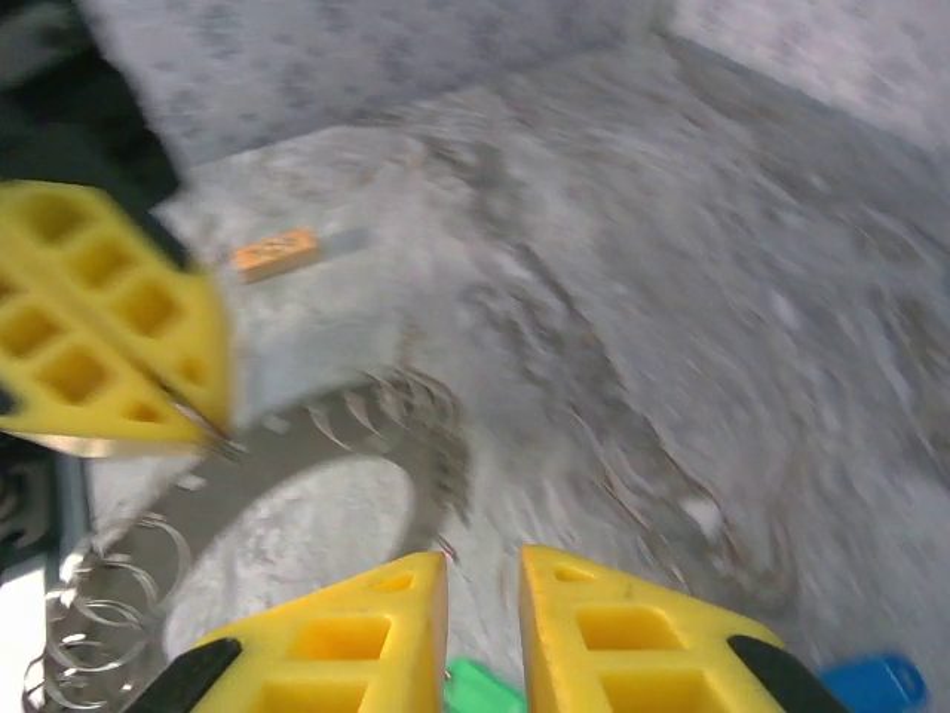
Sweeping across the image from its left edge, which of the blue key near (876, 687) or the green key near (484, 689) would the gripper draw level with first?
The green key.

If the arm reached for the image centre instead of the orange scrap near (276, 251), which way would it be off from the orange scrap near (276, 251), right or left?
Right.

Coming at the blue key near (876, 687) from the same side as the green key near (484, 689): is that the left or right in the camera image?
Left.

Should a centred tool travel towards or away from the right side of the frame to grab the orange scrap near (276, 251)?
Away from.

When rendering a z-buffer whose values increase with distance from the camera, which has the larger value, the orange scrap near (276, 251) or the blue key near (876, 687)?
The orange scrap.

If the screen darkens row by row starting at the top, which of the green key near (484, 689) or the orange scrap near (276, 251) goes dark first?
The orange scrap.

